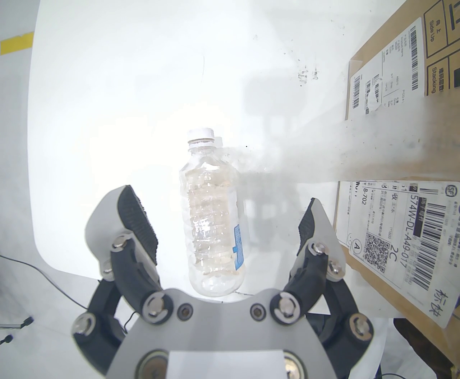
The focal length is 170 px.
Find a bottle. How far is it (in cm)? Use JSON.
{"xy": [208, 181], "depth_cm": 17.1}
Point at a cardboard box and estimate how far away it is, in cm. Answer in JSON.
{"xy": [401, 70], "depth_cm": 11.1}
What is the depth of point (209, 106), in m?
0.217
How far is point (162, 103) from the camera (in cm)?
22.2
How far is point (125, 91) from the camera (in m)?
0.225
